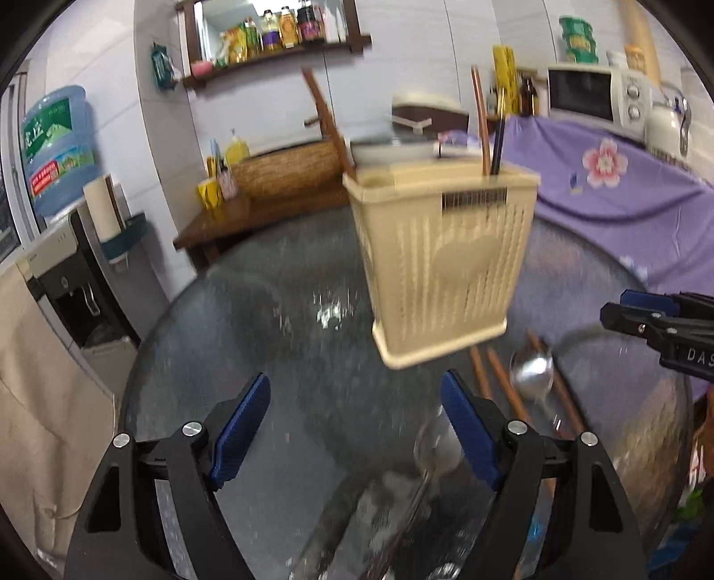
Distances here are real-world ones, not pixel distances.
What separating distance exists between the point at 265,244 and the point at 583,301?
548 millimetres

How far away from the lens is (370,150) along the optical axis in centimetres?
70.4

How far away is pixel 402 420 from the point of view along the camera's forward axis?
19.9cm

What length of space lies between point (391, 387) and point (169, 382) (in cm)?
25.2

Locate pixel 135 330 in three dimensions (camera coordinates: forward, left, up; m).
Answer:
(0.638, 0.682, -0.093)

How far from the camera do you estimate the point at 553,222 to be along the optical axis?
44.3cm

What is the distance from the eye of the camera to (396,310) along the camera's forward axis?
0.20m

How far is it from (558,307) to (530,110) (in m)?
0.98

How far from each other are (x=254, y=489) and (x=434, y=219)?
233mm

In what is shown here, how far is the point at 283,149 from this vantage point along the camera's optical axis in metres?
0.92

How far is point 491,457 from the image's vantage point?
6.2 cm

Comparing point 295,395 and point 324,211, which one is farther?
point 324,211

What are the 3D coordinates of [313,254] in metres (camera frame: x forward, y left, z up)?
(0.449, 0.071, 0.077)

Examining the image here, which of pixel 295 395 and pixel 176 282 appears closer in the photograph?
pixel 295 395

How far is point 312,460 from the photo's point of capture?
182 millimetres

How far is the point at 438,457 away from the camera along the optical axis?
17.0 cm

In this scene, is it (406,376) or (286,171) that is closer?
(406,376)

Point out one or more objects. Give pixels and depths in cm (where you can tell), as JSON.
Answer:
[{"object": "wooden handle", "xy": [328, 121], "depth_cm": 15.8}, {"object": "brown chopstick", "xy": [481, 116], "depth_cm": 19.3}, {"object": "cream utensil basket", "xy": [442, 263], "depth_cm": 18.3}, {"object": "metal spoon", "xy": [533, 372], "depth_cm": 18.5}, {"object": "round glass table", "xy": [249, 312]}]
